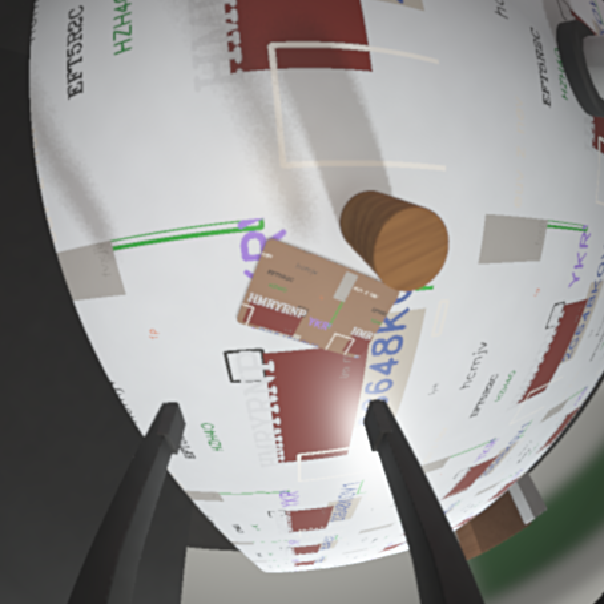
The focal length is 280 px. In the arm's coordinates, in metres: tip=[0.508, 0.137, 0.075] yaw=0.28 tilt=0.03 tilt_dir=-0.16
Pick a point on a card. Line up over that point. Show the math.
Card: at (314, 301)
Spot straight below the gripper: (271, 356)
Gap right in the image ≈ 0.025 m
Gap up in the image ≈ 0.040 m
Image right, in the arm's axes = (cos(yaw), sin(yaw)) = (cos(0.28), sin(0.28)) = (0.961, 0.276)
Image up, in the arm's axes = (-sin(yaw), cos(yaw)) = (-0.276, 0.961)
Move = gap right * image right + gap up * image up = 0.025 * (0.961, 0.276) + 0.040 * (-0.276, 0.961) = (0.013, 0.045) m
New position = tip + move = (0.508, 0.137) + (0.013, 0.045) = (0.521, 0.182) m
Length of the move = sqrt(0.013^2 + 0.045^2) = 0.047 m
Lined up already (within 0.02 m)? 0.047 >= 0.02, so no
